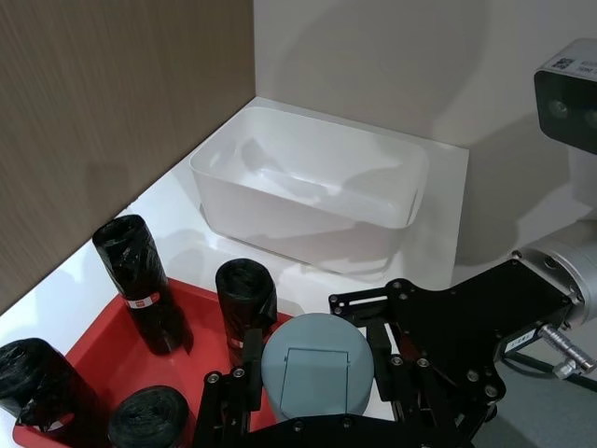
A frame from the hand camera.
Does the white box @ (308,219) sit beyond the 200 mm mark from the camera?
yes
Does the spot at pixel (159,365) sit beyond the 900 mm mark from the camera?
no
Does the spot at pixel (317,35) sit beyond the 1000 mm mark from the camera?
no
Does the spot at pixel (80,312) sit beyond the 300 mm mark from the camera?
yes
